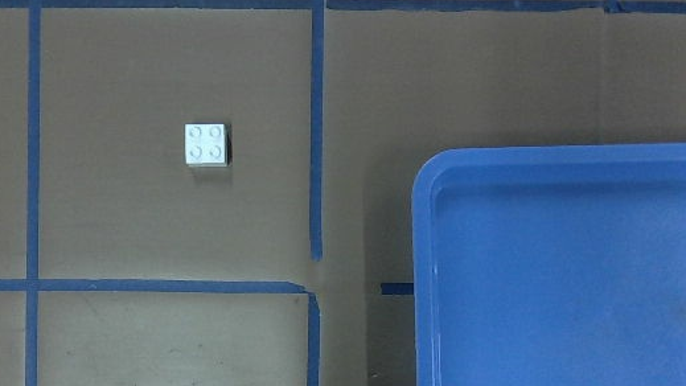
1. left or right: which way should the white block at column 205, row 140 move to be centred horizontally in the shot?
right
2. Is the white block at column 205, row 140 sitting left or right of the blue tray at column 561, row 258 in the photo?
left
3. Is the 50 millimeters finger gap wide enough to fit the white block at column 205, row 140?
yes
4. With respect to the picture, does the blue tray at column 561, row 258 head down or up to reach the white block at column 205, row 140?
up
